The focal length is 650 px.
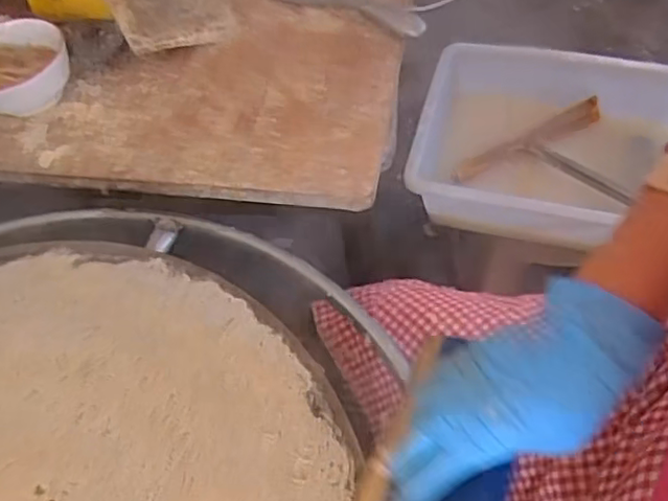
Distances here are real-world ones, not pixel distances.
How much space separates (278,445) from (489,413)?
18.5 cm

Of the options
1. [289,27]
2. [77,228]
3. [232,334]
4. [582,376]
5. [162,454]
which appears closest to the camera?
[582,376]

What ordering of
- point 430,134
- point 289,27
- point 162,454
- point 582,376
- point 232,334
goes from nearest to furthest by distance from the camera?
point 582,376 < point 162,454 < point 232,334 < point 289,27 < point 430,134

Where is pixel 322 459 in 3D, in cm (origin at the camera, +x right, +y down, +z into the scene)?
(-0.8, 14.9, 46.5)

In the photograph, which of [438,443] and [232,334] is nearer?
[438,443]

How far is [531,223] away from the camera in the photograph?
79.6cm

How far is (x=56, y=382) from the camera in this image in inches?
20.60

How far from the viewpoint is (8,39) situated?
0.73 m

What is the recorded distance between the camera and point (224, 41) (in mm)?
775

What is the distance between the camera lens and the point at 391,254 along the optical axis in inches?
50.36

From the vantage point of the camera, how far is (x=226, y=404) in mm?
495

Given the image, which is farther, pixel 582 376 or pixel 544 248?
pixel 544 248

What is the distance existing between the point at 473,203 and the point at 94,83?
469 millimetres

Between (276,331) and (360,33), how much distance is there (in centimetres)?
40.6

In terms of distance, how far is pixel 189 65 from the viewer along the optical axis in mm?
757

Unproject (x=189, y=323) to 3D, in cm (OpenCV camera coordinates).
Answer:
(-11.9, 6.0, 54.3)

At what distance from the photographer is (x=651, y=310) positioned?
1.148 ft

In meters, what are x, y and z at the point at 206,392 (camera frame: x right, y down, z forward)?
(-0.097, 0.109, 0.503)

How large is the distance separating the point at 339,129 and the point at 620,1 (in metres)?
1.19

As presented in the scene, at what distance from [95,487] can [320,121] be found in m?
0.40

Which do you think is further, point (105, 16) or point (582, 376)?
point (105, 16)

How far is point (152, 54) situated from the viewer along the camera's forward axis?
2.460 feet

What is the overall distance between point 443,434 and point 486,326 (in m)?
0.24
